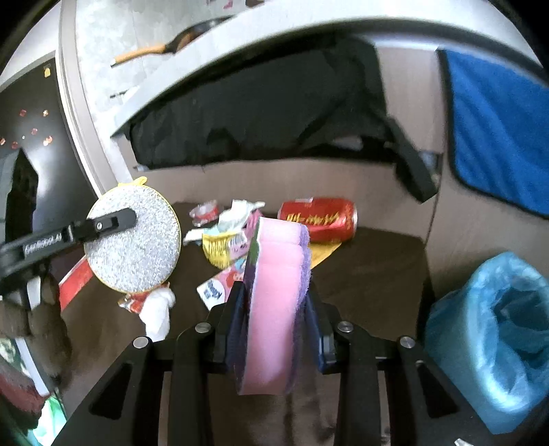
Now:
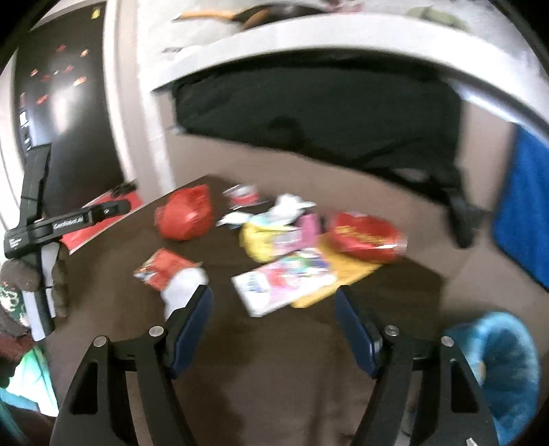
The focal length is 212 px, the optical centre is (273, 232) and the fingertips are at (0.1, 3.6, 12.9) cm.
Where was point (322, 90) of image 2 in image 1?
[242, 92]
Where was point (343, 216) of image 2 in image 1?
[291, 205]
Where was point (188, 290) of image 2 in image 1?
[159, 308]
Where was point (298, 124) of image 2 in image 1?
[229, 131]
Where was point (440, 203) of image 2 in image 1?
[387, 162]
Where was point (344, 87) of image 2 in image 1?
[261, 82]
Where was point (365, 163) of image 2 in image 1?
[301, 146]
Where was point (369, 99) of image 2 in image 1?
[285, 84]
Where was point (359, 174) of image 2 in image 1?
[299, 160]
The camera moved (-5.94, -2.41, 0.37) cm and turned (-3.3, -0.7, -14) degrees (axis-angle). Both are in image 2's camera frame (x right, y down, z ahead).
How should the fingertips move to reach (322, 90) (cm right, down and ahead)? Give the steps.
Same point in image 1: (242, 92)
Lens distortion: too large to triangulate
Depth by eye ≈ 24.0 cm
Right of the camera ≈ 6.8 cm
Down from the camera ≈ -19.8 cm
Offset = (right, down, depth) − fingertips = (6.8, -19.8, 24.0) − (0.1, 3.6, 12.9) = (6.7, -23.4, 11.1) cm
Would closing now pinch that exact spot? no
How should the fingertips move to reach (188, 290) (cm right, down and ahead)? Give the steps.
Same point in image 1: (159, 308)
Lens distortion: too large to triangulate
Depth by eye ≈ 22.6 cm
Right of the camera ≈ -9.9 cm
Down from the camera ≈ 6.8 cm
Offset = (right, down, depth) − fingertips = (-9.9, 6.8, 22.6) − (0.1, 3.6, 12.9) = (-10.0, 3.2, 9.7) cm
Would closing now pinch that exact spot? no
